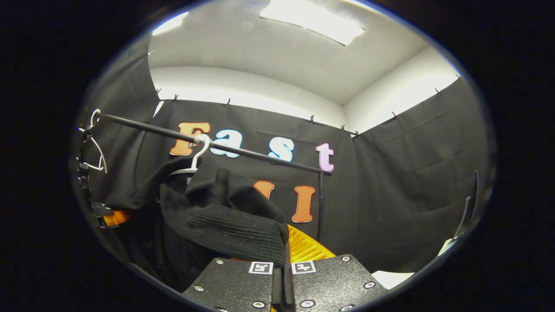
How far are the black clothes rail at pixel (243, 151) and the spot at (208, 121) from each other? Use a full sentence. Measured in 3D, the distance from the black clothes rail at pixel (243, 151) to the spot at (208, 121) is 88.2 centimetres.
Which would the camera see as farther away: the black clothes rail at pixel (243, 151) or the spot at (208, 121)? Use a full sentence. Of the black clothes rail at pixel (243, 151) and the spot at (208, 121), the one farther from the camera is the spot at (208, 121).
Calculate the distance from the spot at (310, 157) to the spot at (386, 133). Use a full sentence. The 3D distance between the spot at (310, 157) and the spot at (386, 133) comes to 85.5 centimetres.
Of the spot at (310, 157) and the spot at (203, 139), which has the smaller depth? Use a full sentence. Measured from the camera, the closer of the spot at (310, 157) and the spot at (203, 139) is the spot at (203, 139).
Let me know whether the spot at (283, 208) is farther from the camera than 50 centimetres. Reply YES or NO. YES
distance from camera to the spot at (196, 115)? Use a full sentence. From the viewpoint of this photo, the spot at (196, 115) is 98.9 centimetres away.
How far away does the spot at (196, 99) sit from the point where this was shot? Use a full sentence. The depth of the spot at (196, 99) is 108.7 centimetres.
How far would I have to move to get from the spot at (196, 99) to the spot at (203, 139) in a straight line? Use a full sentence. The estimated distance from the spot at (203, 139) to the spot at (196, 99) is 119.7 centimetres.
